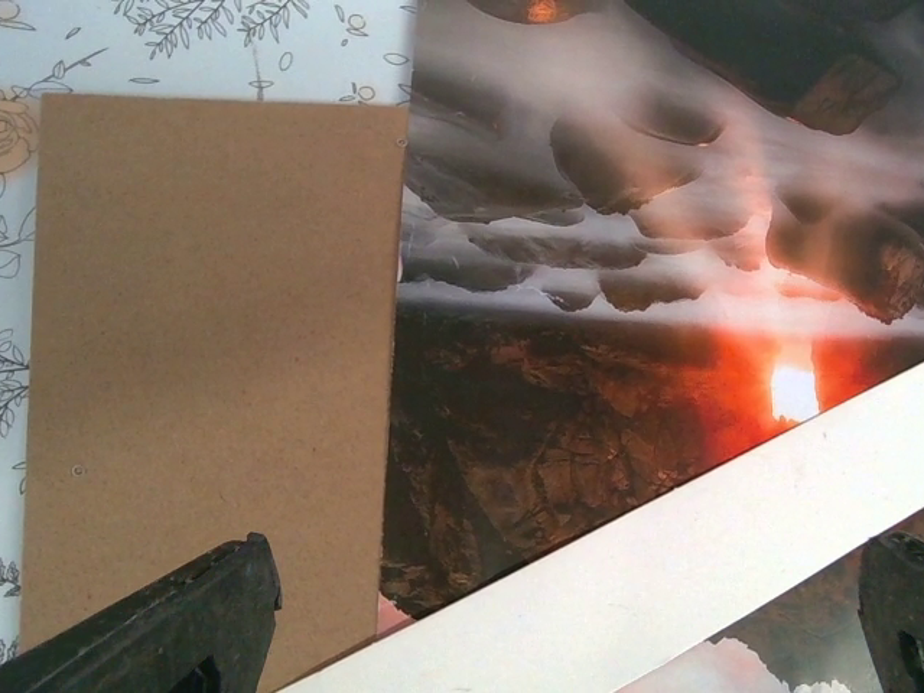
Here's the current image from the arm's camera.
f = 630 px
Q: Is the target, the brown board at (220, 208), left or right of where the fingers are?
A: left
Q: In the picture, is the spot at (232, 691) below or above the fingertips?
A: below
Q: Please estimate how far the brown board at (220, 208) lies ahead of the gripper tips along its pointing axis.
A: 13.0 centimetres
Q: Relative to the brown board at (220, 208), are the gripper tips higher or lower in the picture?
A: lower
